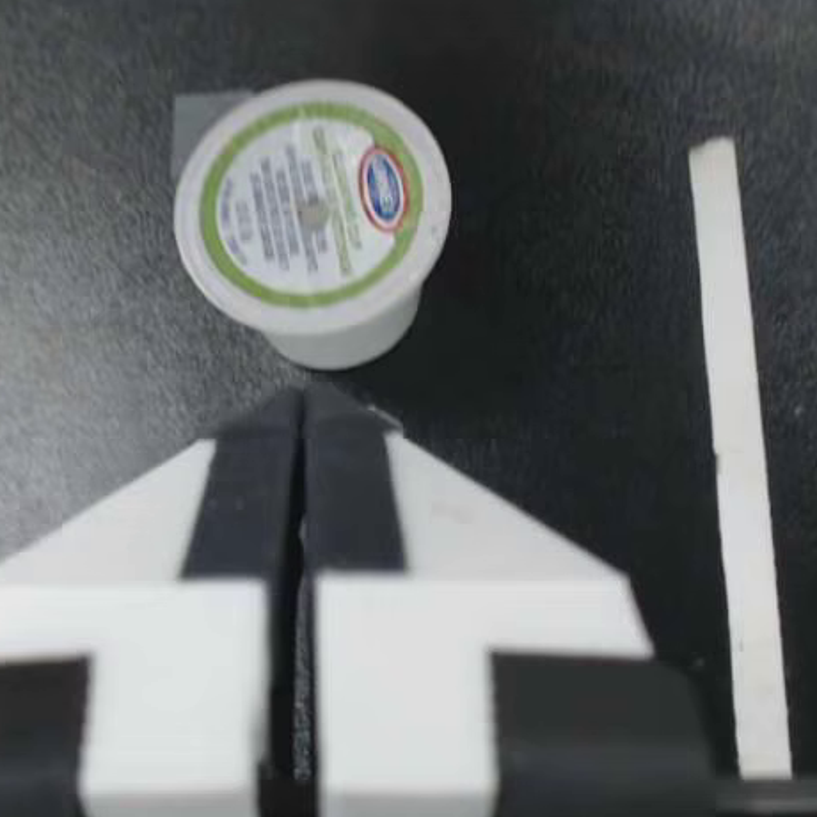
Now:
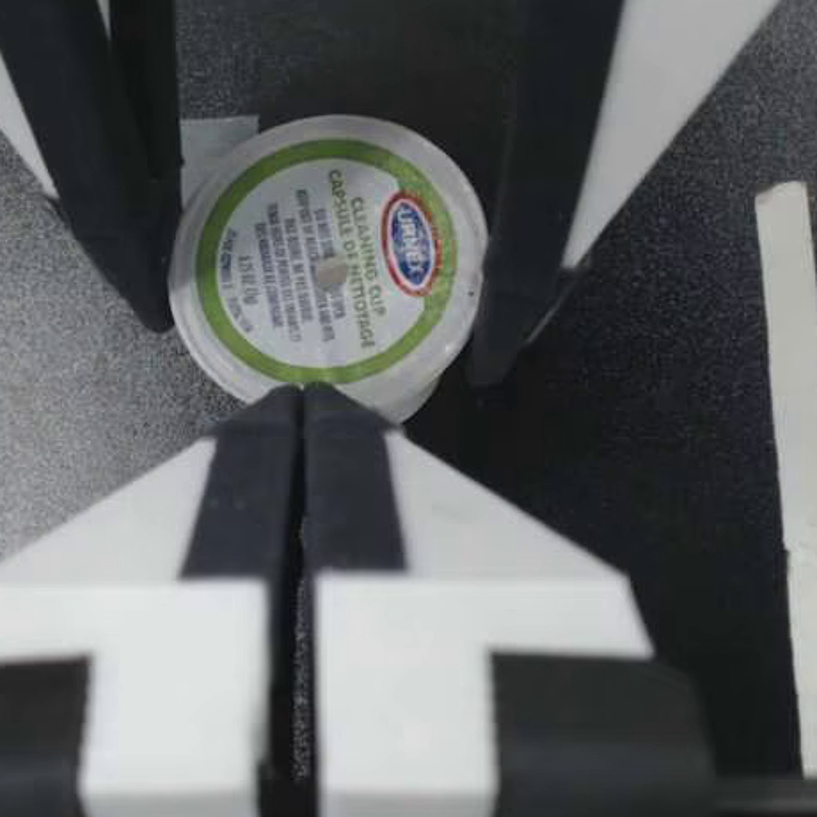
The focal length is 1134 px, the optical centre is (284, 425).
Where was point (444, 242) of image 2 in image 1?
[412, 187]
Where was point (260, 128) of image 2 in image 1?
[254, 94]
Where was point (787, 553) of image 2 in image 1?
[717, 457]
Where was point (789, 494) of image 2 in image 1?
[718, 408]
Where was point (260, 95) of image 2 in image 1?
[254, 71]
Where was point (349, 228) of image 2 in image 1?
[330, 177]
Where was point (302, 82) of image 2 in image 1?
[292, 60]
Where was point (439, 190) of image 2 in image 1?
[408, 144]
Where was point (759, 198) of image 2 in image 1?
[692, 153]
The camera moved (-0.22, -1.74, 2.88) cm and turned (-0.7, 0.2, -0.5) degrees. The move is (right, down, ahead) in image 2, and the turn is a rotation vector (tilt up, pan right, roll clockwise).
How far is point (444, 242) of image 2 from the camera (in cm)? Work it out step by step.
Match in image 1: (412, 187)
Lens distortion: small
Without the rotation = (412, 187) rotated by (0.7, -0.2, 0.5) degrees = (410, 174)
Shift in y = 174 − 242 = -68 px
Pixels from centre = 174 − 425 = -251 px
Depth = (focal length × move down − pixels from centre × move ahead) / shift = (1134 × (-1.74) − (-251) × 2.88) / (-68) = (-1973.16 − (-722.88)) / (-68) = -1250.28 / (-68) = 18.4 cm
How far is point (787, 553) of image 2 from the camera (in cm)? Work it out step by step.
Match in image 1: (717, 457)
Lens distortion: small
Without the rotation = (717, 457) rotated by (0.7, -0.2, 0.5) degrees = (712, 447)
Shift in y = 447 − 553 = -106 px
Pixels from centre = 447 − 425 = 22 px
Depth = (focal length × move down − pixels from centre × move ahead) / shift = (1134 × (-1.74) − 22 × 2.88) / (-106) = (-1973.16 − 63.36) / (-106) = -2036.52 / (-106) = 19.2 cm
